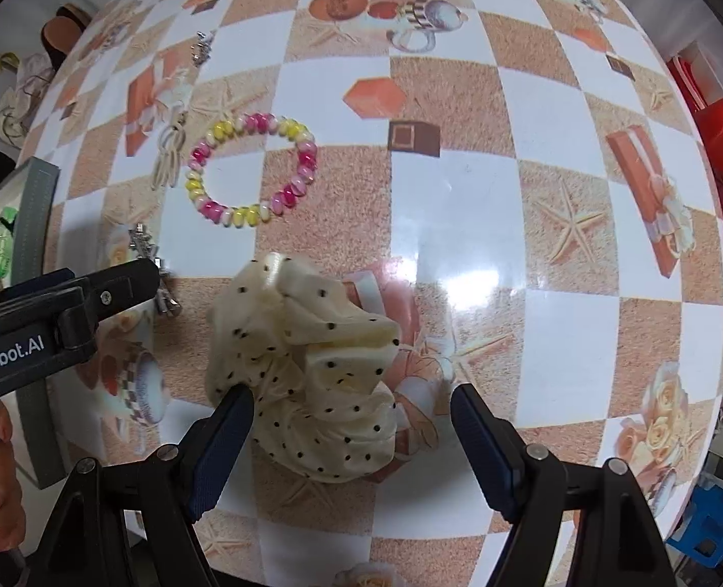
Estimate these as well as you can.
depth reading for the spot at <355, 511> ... 5.1 in
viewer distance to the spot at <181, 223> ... 5.8 in
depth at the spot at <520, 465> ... 2.6 in
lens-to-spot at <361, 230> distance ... 5.4 in
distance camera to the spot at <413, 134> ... 5.4 in
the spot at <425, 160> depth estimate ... 5.4 in
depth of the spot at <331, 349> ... 3.9 in
